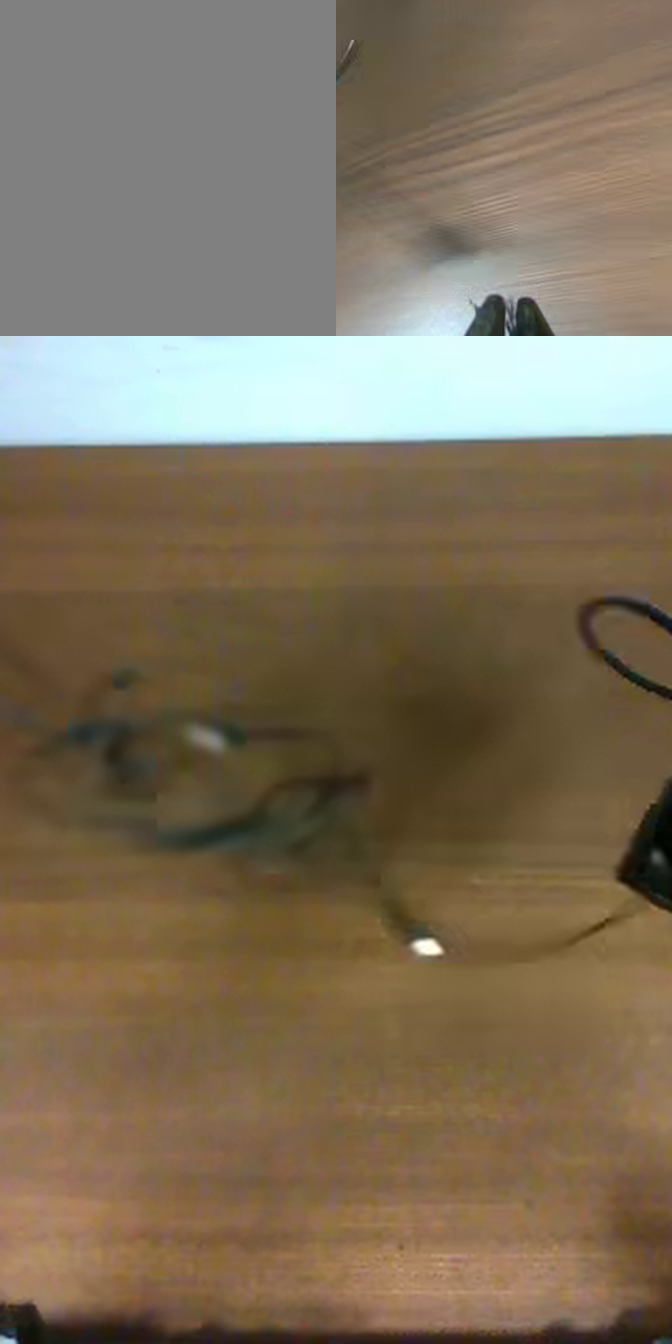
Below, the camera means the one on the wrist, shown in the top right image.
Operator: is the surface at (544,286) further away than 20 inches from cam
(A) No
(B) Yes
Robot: A
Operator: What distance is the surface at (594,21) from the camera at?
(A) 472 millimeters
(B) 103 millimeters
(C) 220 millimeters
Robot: C
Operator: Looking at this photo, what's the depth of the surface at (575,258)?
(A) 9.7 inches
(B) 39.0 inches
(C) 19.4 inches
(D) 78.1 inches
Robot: A
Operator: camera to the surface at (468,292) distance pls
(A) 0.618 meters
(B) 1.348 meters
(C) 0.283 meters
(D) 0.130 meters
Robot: C
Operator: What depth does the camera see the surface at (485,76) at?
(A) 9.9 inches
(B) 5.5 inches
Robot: A
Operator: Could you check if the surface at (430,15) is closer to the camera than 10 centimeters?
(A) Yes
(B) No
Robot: B
